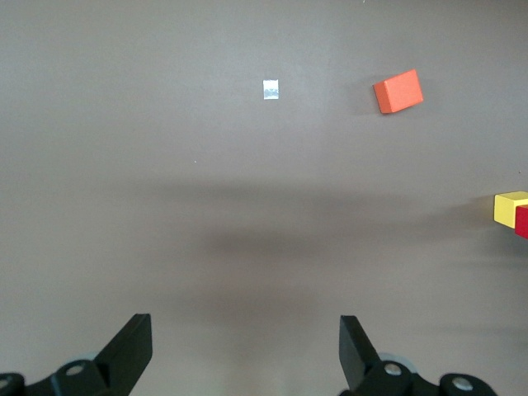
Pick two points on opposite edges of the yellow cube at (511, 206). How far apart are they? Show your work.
True size ~ 6.0 cm
Endpoints: (511, 192), (511, 227)
Size in pixels = 227 - 192 = 35 px
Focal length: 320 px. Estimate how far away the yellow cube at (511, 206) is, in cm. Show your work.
Distance = focal length * true size / size in pixels = 320 * 6.0 / 35 = 54.9 cm
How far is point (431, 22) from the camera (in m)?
0.487
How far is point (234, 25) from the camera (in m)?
0.484
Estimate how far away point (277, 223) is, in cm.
56.4
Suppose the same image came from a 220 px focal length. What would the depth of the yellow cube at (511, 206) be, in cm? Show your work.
Distance = focal length * true size / size in pixels = 220 * 6.0 / 35 = 37.7 cm
